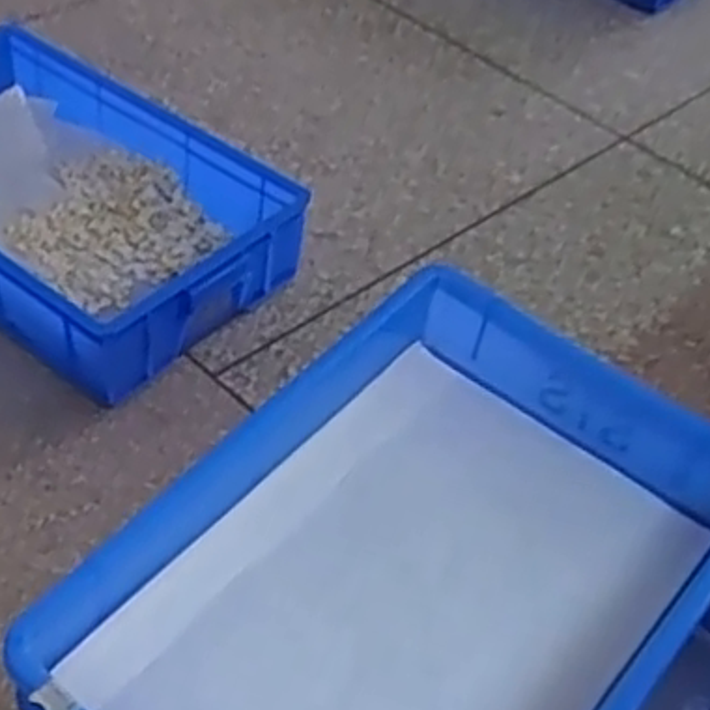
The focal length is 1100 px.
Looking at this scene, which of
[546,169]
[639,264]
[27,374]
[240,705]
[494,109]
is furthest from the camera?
[494,109]

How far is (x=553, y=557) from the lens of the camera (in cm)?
63.8

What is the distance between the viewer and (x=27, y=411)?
4.745 feet

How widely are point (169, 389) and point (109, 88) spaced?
1.920ft

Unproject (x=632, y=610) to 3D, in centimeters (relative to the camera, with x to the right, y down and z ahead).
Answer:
(15.4, 14.2, 62.0)

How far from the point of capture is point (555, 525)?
65.2 cm

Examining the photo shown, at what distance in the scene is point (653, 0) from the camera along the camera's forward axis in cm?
261.0

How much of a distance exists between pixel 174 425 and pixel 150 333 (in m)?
0.13

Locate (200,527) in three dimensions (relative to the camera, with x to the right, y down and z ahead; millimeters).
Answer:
(-85, 95, 597)

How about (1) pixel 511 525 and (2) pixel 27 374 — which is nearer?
(1) pixel 511 525

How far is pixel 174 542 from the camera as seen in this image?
58.1 cm

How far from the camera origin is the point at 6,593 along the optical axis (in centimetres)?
122.4

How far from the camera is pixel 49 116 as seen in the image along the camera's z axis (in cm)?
184.6

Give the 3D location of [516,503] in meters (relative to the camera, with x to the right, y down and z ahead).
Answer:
(0.096, 0.089, 0.661)

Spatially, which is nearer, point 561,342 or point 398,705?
point 398,705

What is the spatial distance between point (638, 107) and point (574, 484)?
168.7cm

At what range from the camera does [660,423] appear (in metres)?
0.66

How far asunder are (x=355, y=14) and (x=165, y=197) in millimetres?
960

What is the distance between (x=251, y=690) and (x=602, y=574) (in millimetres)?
213

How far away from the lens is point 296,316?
1632mm

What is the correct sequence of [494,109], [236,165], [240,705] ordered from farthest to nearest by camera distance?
[494,109] > [236,165] > [240,705]

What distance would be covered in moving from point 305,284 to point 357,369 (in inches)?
40.66

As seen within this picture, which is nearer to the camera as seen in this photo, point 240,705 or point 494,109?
point 240,705
